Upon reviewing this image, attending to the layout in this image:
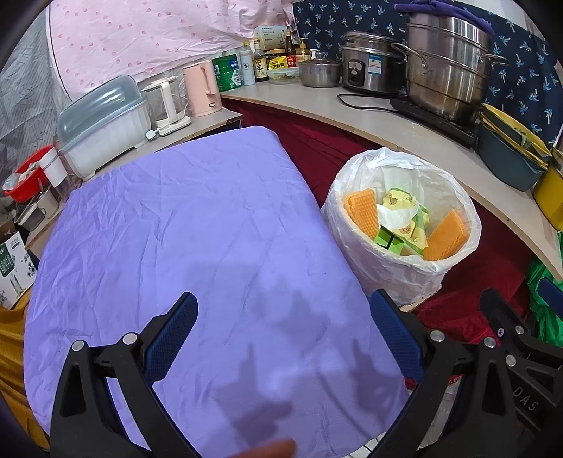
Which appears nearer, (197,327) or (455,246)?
(197,327)

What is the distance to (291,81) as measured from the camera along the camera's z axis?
819mm

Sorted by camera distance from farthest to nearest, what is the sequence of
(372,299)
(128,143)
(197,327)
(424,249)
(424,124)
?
1. (128,143)
2. (424,124)
3. (424,249)
4. (197,327)
5. (372,299)

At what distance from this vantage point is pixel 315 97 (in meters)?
0.638

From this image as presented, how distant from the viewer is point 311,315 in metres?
0.219

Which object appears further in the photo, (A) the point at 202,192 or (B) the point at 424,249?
(A) the point at 202,192

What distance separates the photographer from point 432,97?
1.299 ft

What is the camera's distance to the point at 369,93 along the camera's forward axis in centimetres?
64.7

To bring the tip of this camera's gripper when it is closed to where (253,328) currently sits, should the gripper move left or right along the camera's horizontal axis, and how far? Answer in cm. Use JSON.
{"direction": "left", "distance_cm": 3.0}

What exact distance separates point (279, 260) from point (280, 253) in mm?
11

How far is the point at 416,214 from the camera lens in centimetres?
33.7

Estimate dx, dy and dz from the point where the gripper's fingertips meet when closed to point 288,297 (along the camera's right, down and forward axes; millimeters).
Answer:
(7, 43, 105)

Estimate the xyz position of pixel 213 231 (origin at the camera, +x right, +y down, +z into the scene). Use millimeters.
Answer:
(-101, 4, 306)

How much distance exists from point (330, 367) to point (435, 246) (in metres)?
0.276

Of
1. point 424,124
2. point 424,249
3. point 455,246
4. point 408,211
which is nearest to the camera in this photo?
point 455,246

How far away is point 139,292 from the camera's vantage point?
0.237m

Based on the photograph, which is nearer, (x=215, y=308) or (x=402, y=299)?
(x=215, y=308)

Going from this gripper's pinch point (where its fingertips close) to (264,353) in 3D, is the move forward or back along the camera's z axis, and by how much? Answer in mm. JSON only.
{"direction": "forward", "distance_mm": 62}

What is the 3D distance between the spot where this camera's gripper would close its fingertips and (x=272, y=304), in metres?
0.111

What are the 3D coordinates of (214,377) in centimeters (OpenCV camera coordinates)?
(-6.9, 15.1, 17.4)

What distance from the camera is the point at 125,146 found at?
621 millimetres

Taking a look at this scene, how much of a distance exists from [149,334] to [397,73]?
36.90 inches

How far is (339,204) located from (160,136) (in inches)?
29.96

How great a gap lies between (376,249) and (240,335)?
0.181 meters

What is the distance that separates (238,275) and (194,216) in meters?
0.140

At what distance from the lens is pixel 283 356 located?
19.0 centimetres

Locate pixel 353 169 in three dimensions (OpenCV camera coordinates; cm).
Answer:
(11.9, -10.0, 34.1)
